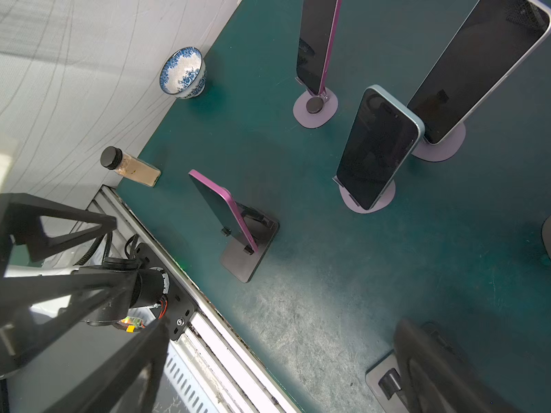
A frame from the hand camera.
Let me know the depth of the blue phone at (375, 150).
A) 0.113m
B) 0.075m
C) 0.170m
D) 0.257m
D) 0.257m
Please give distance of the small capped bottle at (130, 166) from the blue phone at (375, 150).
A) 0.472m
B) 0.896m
A) 0.472m
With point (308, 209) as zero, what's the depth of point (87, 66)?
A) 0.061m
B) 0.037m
A) 0.061m
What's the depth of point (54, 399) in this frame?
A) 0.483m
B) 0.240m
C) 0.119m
A) 0.483m
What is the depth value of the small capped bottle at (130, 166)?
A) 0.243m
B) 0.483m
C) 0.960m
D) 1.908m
B) 0.483m
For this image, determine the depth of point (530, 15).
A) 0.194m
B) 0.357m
A) 0.194m
